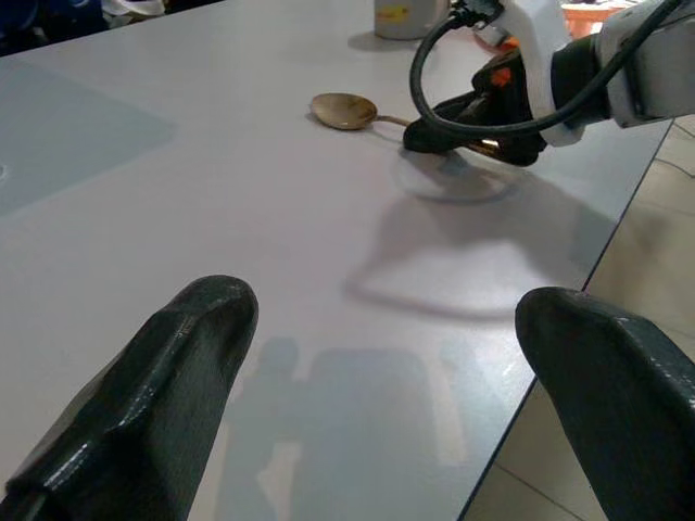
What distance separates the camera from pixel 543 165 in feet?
0.990

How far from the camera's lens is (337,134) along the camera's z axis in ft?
1.122

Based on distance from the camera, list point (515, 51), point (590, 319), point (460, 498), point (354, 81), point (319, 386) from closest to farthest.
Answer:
point (590, 319), point (460, 498), point (319, 386), point (515, 51), point (354, 81)

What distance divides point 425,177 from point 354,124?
0.296ft

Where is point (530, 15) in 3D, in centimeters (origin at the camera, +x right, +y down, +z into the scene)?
(9.2, -12.5, 22.4)

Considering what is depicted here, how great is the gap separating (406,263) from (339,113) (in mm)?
183

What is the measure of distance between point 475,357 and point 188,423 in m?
0.143

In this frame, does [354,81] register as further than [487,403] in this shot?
Yes

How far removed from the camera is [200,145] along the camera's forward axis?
33.3 centimetres

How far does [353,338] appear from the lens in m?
0.196

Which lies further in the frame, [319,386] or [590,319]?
[319,386]

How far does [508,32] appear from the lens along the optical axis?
9.25 inches

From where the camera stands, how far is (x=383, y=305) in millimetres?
211

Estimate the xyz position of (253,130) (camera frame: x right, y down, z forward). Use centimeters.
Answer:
(-7.8, -10.3, 35.0)

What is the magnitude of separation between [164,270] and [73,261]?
0.179 ft

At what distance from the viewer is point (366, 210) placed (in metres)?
0.269

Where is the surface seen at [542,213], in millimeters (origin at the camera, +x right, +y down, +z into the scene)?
(114, -28, 263)

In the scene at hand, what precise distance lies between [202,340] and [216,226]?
19.5 cm

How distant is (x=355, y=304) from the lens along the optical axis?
211 millimetres

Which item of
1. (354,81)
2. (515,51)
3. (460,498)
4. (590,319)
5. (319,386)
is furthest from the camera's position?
(354,81)

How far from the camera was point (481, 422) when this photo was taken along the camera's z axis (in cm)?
16.6

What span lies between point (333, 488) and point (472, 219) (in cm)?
16.9

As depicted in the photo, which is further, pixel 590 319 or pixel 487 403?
pixel 487 403
